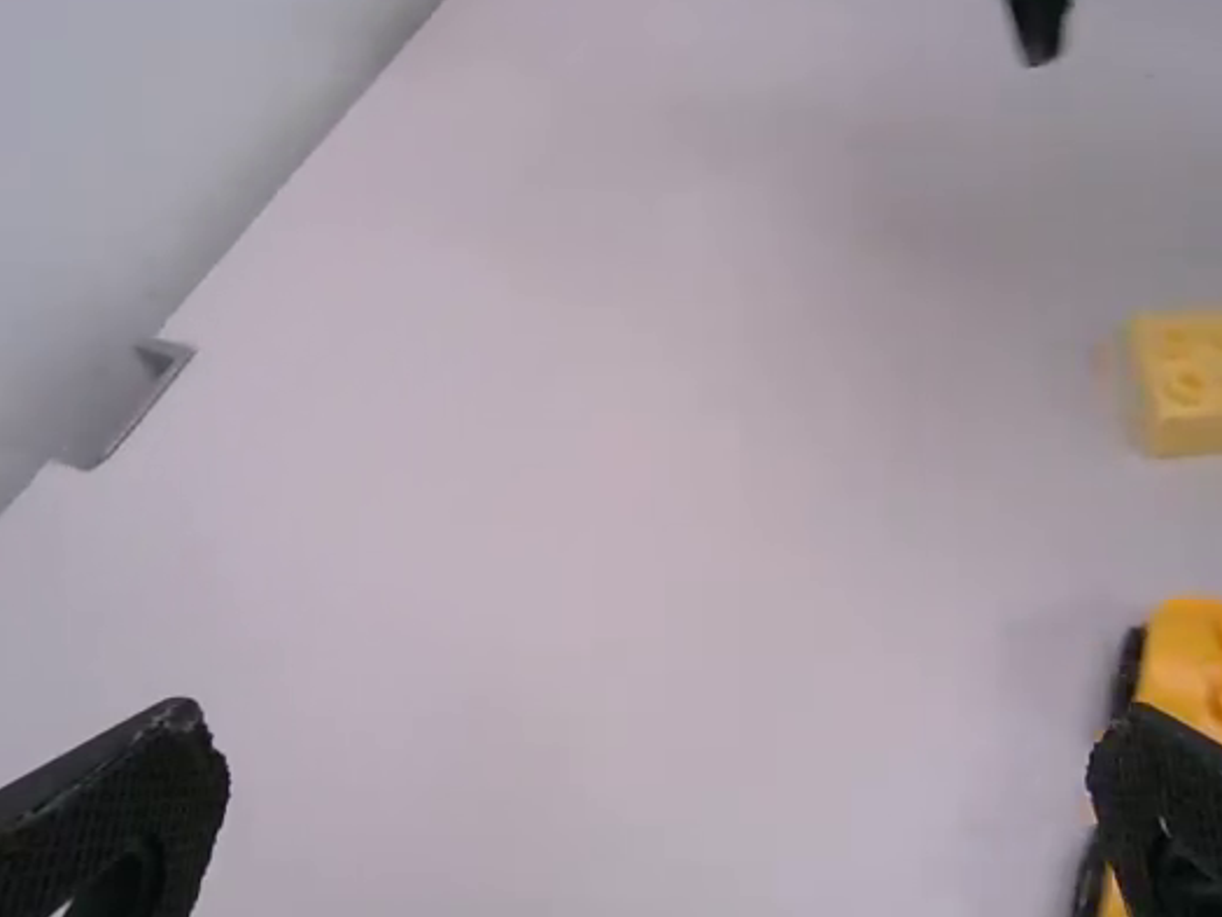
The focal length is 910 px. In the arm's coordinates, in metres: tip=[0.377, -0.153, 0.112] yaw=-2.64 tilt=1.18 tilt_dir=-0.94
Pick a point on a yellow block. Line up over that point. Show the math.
Yellow block: pixel (1211, 395)
Where the gripper would land: below the image
Gap right in the image ≈ 0.120 m
Gap up in the image ≈ 0.127 m
Image right, in the arm's axes = (cos(yaw), sin(yaw)) = (cos(-2.64), sin(-2.64)) = (-0.877, -0.481)
Image up, in the arm's axes = (-sin(yaw), cos(yaw)) = (0.481, -0.877)
Move = gap right × image right + gap up × image up = 0.120 × (-0.877, -0.481) + 0.127 × (0.481, -0.877) = (-0.044, -0.169) m
Goal = tip + move = (0.377, -0.153) + (-0.044, -0.169) = (0.333, -0.322) m
Length of the move = √((-0.044)² + (-0.169)²) = 0.175 m
Lined up before the move (within 0.02 m)? 0.175 ≥ 0.02, so no
